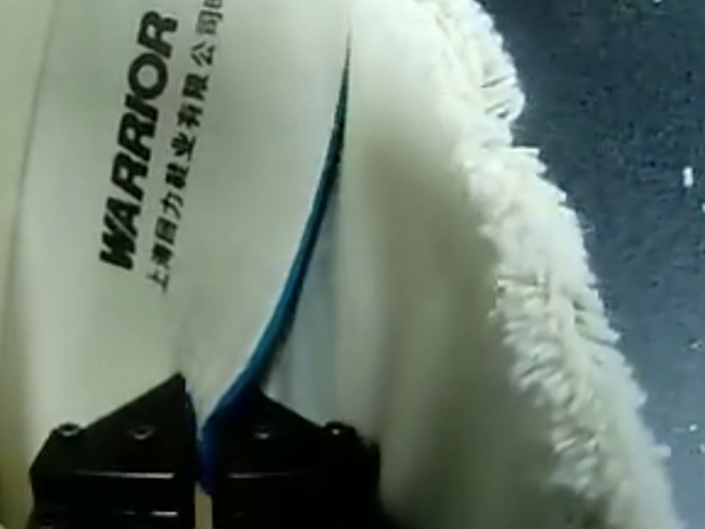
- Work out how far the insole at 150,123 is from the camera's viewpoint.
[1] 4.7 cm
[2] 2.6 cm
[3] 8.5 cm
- 3
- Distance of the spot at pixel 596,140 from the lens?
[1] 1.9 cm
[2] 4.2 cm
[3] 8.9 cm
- 3
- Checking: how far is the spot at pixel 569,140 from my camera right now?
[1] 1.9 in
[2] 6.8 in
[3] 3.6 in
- 3
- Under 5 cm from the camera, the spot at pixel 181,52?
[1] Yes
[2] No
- 2
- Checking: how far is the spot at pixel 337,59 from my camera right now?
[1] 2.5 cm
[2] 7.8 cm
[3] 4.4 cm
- 2
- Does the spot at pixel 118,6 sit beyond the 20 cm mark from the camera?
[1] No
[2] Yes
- 1
